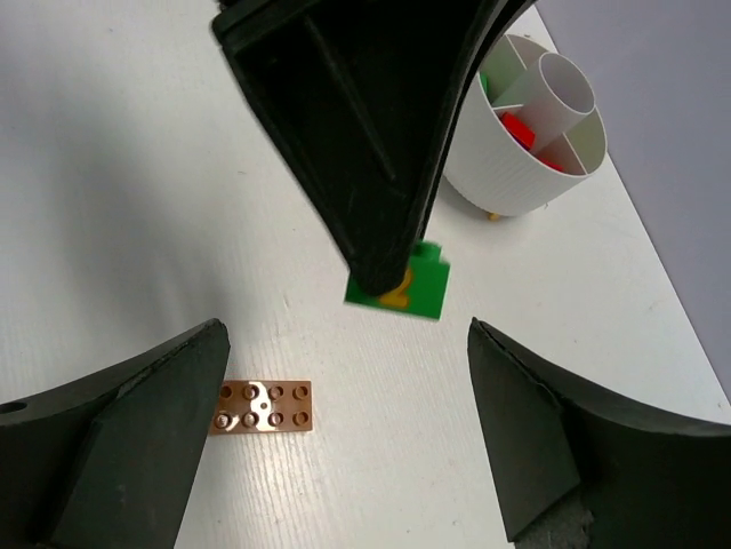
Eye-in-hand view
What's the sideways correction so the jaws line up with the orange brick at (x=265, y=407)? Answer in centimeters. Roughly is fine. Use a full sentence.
Relative to the jaws, the side-to-side position of the orange brick at (x=265, y=407) is 6 cm left.

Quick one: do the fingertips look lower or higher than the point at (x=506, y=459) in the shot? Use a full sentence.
In the shot, the fingertips appear higher than the point at (x=506, y=459).

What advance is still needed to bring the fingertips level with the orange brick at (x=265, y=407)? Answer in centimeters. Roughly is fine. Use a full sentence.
The gripper's remaining advance to be level with the orange brick at (x=265, y=407) is 3 cm.

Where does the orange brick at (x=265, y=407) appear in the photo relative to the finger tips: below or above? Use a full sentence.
In the photo, the orange brick at (x=265, y=407) is below the finger tips.

